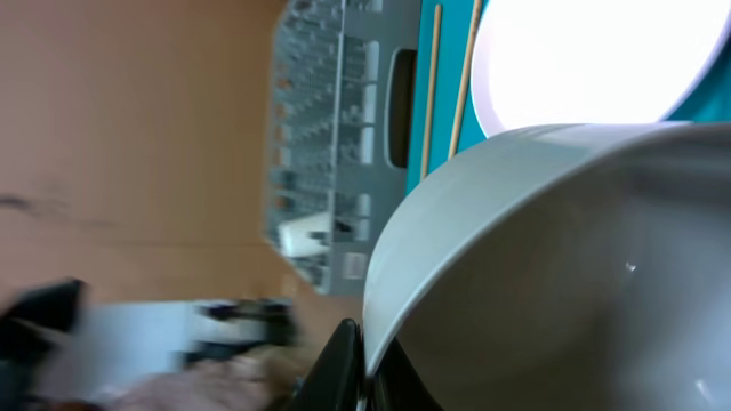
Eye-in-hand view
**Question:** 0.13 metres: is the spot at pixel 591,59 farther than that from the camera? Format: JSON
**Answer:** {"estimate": true}

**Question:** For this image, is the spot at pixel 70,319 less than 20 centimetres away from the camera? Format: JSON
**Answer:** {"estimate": false}

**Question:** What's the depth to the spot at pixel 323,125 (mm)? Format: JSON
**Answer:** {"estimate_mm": 722}

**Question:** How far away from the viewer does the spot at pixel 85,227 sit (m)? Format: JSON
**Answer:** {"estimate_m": 0.842}

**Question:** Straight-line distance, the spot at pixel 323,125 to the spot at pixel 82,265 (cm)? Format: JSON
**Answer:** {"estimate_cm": 65.8}

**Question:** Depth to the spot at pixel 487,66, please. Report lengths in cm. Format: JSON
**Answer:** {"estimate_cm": 33.4}

